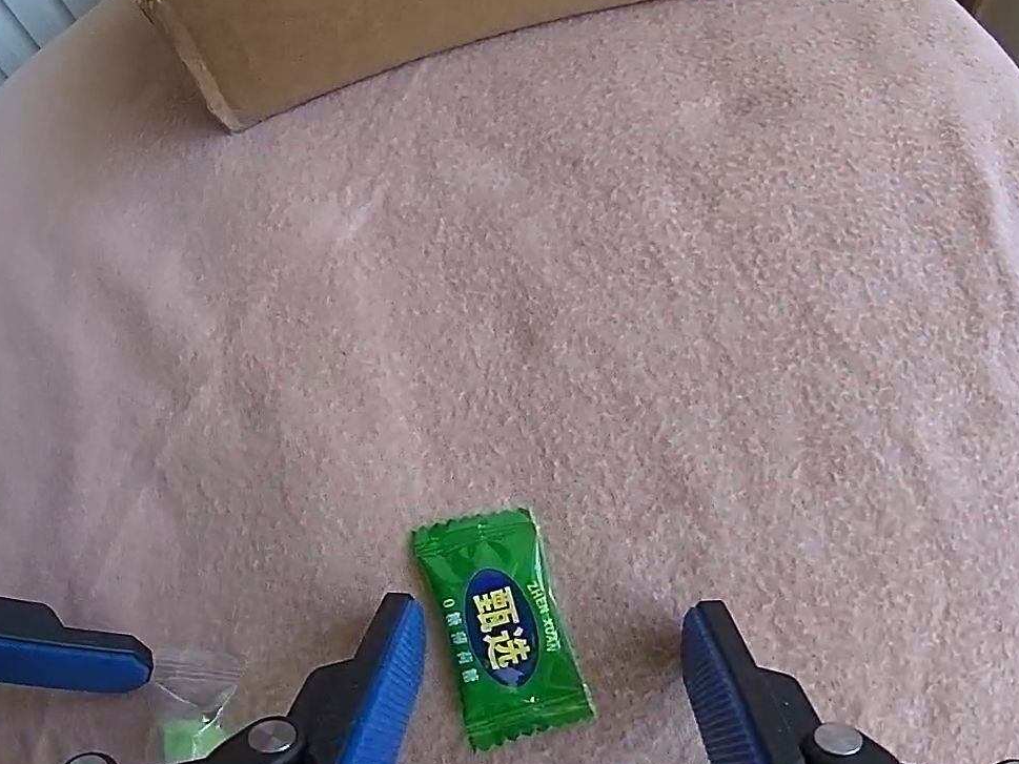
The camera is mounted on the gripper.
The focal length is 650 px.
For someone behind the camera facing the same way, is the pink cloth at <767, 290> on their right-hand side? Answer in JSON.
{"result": "yes"}
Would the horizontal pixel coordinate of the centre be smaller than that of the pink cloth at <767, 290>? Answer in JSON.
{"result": "yes"}
